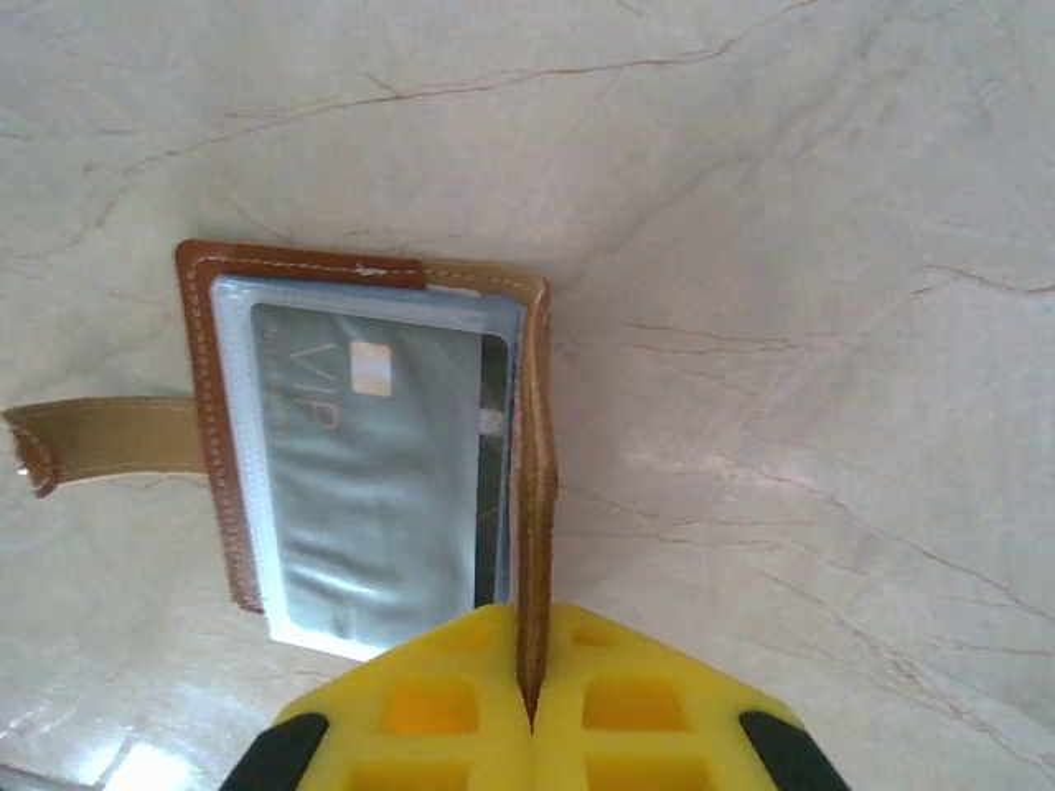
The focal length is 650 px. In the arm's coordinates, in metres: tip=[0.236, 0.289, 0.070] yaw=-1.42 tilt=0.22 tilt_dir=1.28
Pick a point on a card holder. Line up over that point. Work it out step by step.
Card holder: at (83, 437)
Where the gripper would land: (580, 461)
Offset right in the picture ~ -0.119 m
Offset up in the picture ~ 0.003 m
Picture right, in the arm's axes = (cos(yaw), sin(yaw)) = (cos(-1.42), sin(-1.42)) = (0.150, -0.989)
Picture up, in the arm's axes = (-sin(yaw), cos(yaw)) = (0.989, 0.150)
Move = offset right * picture right + offset up * picture up = -0.119 * (0.150, -0.989) + 0.003 * (0.989, 0.150) = (-0.015, 0.118) m
Goal = tip + move = (0.236, 0.289) + (-0.015, 0.118) = (0.221, 0.407) m
Distance to move = sqrt((-0.015)**2 + 0.118**2) = 0.119 m
Lined up before moving (within 0.02 m)? 0.119 >= 0.02, so no
